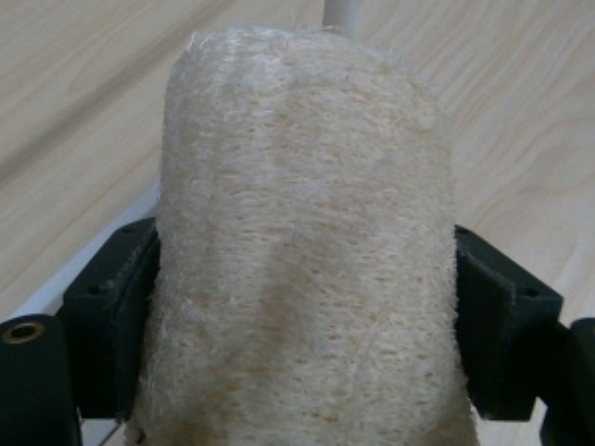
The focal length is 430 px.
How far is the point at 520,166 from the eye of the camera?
0.554ft

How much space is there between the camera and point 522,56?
7.58 inches

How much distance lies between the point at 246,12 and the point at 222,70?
0.15m

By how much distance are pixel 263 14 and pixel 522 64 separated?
114mm

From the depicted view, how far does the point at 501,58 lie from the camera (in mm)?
191

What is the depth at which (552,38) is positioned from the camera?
19.8cm

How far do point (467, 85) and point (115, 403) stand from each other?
0.18 metres

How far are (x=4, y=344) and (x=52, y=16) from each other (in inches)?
7.49

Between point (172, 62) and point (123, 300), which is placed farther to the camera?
point (172, 62)

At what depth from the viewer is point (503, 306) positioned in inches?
2.77

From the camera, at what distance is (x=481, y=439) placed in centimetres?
12.0

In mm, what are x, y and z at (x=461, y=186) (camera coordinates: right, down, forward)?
(59, -13, 164)

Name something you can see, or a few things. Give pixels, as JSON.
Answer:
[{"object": "rack", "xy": [344, 6]}]

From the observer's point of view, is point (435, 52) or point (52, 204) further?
point (435, 52)

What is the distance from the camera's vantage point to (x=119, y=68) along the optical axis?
0.587ft

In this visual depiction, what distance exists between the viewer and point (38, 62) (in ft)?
0.58

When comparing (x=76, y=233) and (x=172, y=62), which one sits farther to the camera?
(x=172, y=62)

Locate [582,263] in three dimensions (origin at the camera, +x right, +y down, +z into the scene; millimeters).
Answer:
(95, 14, 154)
